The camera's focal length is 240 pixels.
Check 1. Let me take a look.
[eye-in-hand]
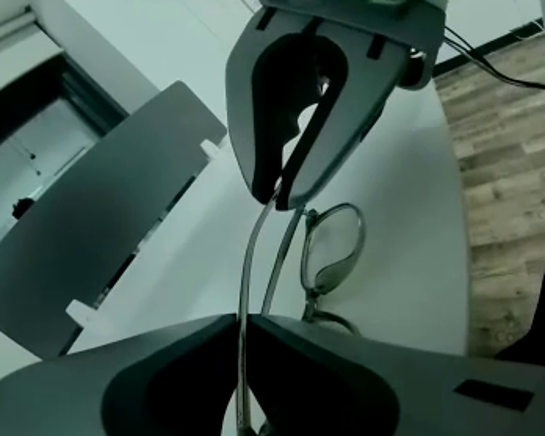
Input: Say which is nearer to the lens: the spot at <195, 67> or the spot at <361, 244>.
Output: The spot at <361, 244>.
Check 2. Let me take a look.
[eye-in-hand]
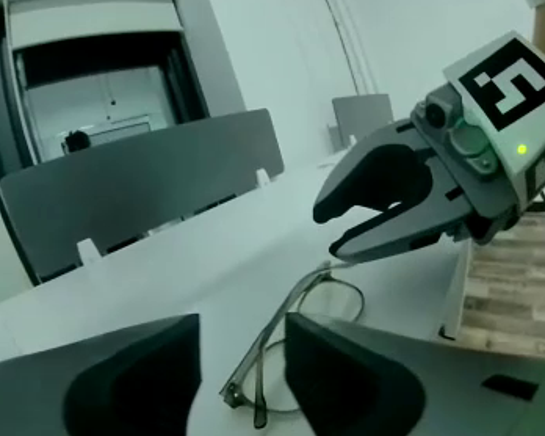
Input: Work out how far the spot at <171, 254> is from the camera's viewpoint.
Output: 16.1 in.
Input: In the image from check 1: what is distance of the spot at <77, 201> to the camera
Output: 16.8 in.
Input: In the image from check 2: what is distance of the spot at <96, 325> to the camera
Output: 9.2 in.
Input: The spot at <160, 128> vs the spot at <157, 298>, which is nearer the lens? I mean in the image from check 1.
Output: The spot at <157, 298>.
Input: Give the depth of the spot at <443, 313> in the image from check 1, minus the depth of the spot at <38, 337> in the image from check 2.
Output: -4.9 in.
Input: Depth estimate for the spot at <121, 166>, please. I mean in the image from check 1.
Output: 20.1 in.
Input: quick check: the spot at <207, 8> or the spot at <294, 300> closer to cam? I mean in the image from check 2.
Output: The spot at <294, 300>.
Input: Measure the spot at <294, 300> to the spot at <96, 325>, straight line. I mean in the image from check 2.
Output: 9.5 in.
